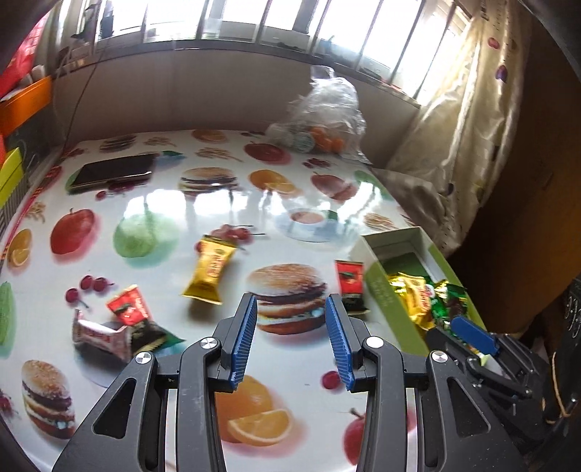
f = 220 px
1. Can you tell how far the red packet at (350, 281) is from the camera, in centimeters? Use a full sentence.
From where the picture was taken, the red packet at (350, 281) is about 24.4 cm away.
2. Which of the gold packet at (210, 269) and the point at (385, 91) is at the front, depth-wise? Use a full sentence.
Checking the gold packet at (210, 269) against the point at (385, 91), the one with less depth is the gold packet at (210, 269).
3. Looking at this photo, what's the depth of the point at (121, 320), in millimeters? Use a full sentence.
The z-distance from the camera to the point at (121, 320) is 149 mm.
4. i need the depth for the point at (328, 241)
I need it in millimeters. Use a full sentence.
The camera is separated from the point at (328, 241) by 301 mm.
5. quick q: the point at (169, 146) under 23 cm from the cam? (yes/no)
No.
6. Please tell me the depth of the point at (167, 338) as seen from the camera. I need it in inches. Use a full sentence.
The z-distance from the camera to the point at (167, 338) is 6.6 in.
